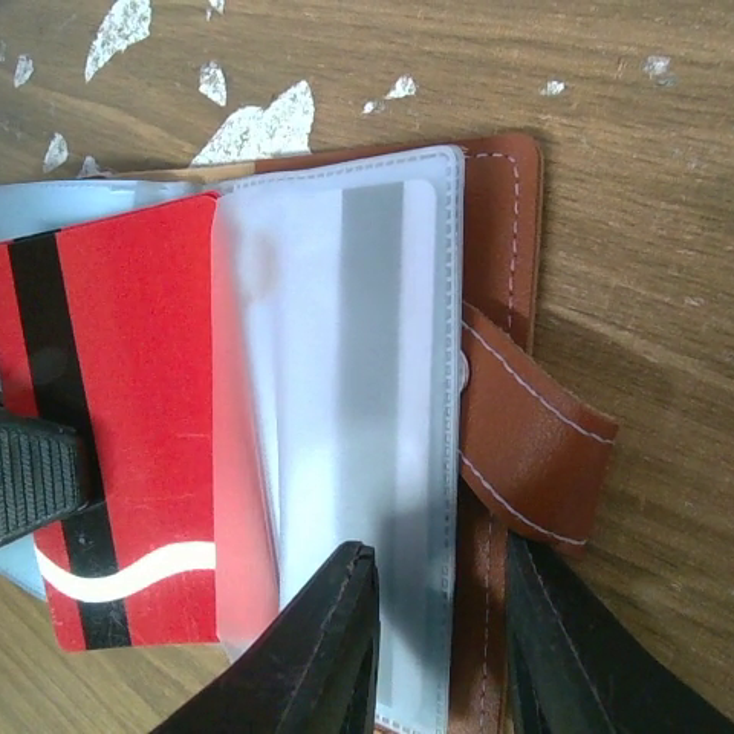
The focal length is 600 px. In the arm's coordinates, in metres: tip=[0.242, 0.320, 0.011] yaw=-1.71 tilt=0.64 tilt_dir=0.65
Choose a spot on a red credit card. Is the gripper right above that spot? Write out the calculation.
Red credit card: at (98, 305)
Going straight down, the gripper lands at: (442, 575)
Offset right in the image: about -0.070 m
Offset up in the image: about 0.046 m
Image right, in the arm's axes = (cos(yaw), sin(yaw)) = (cos(-1.71), sin(-1.71)) = (-0.139, -0.990)
Image up, in the arm's axes = (-sin(yaw), cos(yaw)) = (0.990, -0.139)
Move = offset right * image right + offset up * image up = -0.070 * (-0.139, -0.990) + 0.046 * (0.990, -0.139) = (0.055, 0.063) m
Goal = tip + move = (0.242, 0.320) + (0.055, 0.063) = (0.297, 0.383) m
Distance to move = sqrt(0.055^2 + 0.063^2) = 0.084 m
Lined up (within 0.02 m)? 0.084 >= 0.02, so no
